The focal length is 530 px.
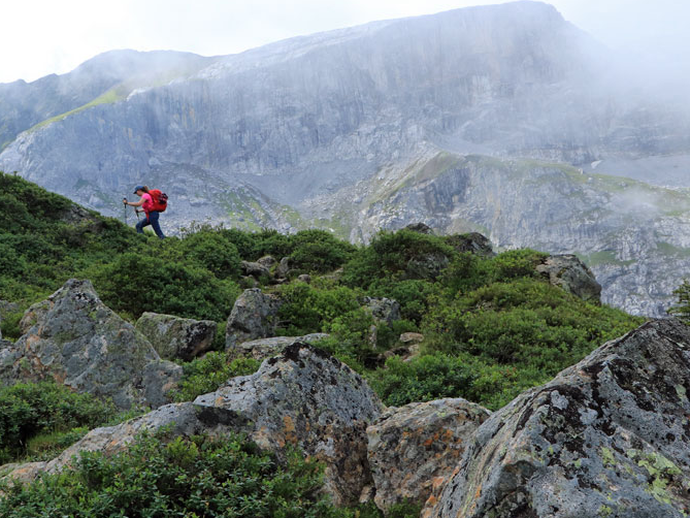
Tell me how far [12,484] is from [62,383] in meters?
4.88

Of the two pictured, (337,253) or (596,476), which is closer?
(596,476)

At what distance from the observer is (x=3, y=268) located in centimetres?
1945

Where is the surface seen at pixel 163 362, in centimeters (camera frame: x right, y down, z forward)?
(-374, 214, 1049)

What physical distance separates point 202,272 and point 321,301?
5.73 metres

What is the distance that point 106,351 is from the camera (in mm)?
10212

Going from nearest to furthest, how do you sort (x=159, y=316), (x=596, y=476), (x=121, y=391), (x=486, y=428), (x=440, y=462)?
(x=596, y=476)
(x=486, y=428)
(x=440, y=462)
(x=121, y=391)
(x=159, y=316)

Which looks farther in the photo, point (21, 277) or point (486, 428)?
point (21, 277)

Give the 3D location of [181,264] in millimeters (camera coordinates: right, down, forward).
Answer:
(-6201, 232, 19374)

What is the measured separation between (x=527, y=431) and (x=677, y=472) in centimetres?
81

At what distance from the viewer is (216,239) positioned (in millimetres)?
26332

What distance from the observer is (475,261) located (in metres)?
22.2

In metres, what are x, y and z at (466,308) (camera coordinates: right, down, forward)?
(3.87, 1.61, 17.55)

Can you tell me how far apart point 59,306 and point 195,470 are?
24.2 feet

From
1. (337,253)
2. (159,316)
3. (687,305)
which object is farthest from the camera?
(687,305)

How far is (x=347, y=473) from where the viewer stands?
587 centimetres

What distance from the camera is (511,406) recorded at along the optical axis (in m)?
3.98

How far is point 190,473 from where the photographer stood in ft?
15.8

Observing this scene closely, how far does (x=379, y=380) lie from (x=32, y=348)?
708 centimetres

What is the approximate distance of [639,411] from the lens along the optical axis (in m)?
3.51

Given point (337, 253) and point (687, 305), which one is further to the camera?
point (687, 305)

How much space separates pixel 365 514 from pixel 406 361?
27.0 ft

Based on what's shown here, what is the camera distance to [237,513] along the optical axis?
4.42m
